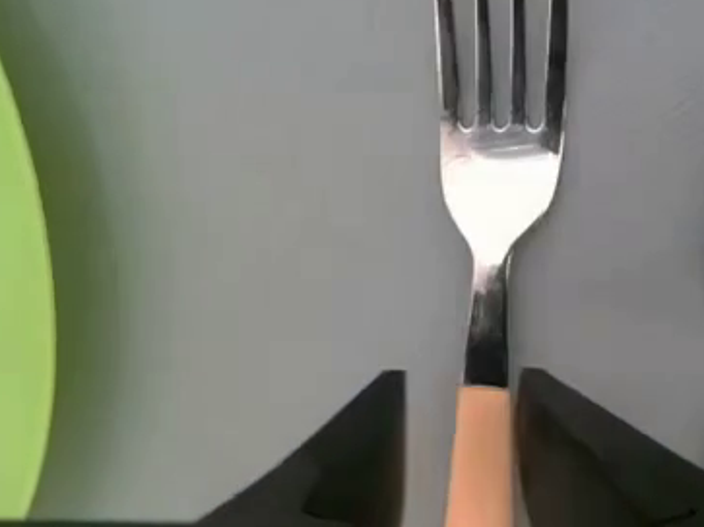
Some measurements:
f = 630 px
1. Along the viewing direction, how far away is the fork at (497, 152) in cm? Number only.
13.0
2. How far is the spot at (433, 148) from me, looking through this camera in cm? Number only.
13.7
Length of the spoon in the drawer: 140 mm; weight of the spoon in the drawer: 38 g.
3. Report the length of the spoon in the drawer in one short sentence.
The spoon in the drawer is 140 mm long.
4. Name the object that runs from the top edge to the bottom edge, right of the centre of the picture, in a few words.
a metal fork with an orange handle
5. From this vantage point, how far off is the spot at (270, 458) in cm? Number only.
16.6
6. which is nearer, the spot at (363, 446) or the spot at (289, 171)
spot at (363, 446)
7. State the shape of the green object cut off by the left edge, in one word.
Round
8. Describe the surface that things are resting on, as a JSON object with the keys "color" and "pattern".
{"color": "grey", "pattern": "plain"}
